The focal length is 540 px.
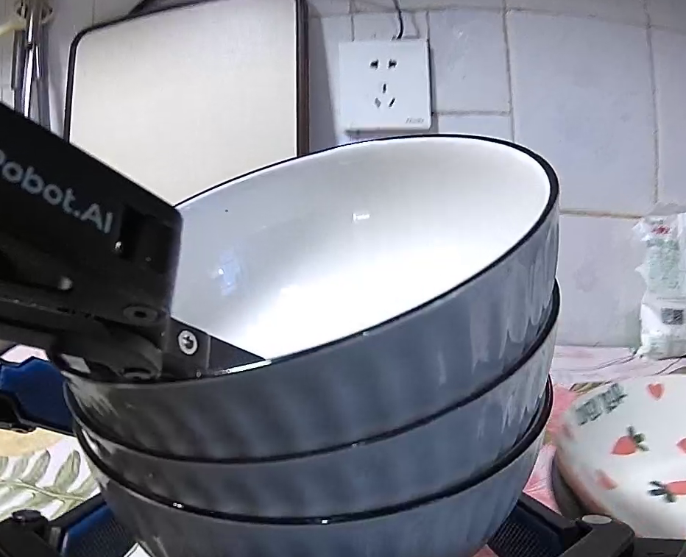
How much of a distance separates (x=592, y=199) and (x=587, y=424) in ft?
1.091

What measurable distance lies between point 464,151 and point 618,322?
448 mm

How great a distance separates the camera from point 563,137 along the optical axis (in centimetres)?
49.1

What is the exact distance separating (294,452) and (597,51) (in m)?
0.539

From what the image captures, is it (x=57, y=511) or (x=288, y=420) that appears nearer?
(x=288, y=420)

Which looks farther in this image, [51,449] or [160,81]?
[160,81]

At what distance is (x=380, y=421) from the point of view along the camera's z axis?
73mm

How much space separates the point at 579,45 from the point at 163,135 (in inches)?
16.60

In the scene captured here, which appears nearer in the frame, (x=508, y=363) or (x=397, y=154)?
(x=508, y=363)

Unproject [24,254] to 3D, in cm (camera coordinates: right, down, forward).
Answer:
(-4.1, -0.4, 6.2)

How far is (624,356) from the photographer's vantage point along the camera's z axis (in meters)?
0.463

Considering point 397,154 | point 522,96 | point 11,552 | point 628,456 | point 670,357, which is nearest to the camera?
point 11,552

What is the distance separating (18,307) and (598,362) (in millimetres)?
469

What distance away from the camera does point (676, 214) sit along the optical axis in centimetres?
45.4

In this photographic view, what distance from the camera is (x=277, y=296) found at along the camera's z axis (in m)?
0.159

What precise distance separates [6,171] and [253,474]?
0.053 metres

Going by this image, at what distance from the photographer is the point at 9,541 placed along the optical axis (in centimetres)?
6.8

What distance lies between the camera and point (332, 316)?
15.8 cm

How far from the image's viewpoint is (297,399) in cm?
6.9

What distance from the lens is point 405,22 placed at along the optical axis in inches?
19.67

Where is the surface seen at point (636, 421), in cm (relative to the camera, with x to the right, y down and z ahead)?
(14.8, 6.6, 24.0)

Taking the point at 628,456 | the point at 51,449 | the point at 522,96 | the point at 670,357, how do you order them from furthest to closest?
1. the point at 522,96
2. the point at 670,357
3. the point at 51,449
4. the point at 628,456

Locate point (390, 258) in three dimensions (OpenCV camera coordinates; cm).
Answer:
(1.3, -0.6, 15.6)
